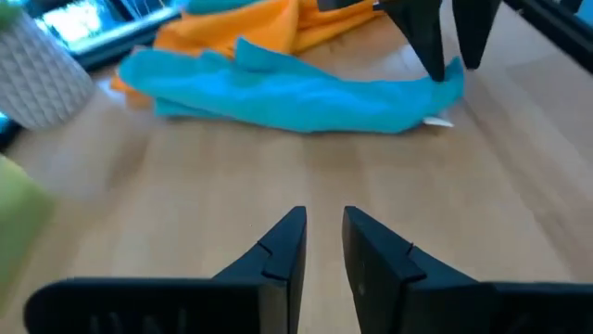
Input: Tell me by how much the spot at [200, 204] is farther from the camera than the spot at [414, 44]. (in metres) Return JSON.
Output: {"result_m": 0.05}
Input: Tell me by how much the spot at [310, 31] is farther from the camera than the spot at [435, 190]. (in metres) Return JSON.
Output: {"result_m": 0.16}
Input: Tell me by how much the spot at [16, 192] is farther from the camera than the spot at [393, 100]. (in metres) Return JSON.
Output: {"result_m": 0.05}
